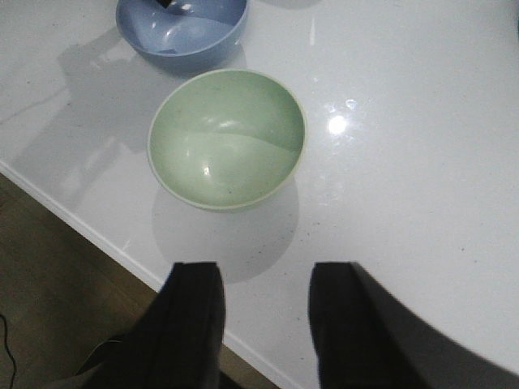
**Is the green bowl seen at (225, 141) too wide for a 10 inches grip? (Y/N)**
N.

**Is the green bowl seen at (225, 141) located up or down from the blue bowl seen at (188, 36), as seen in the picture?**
Down.

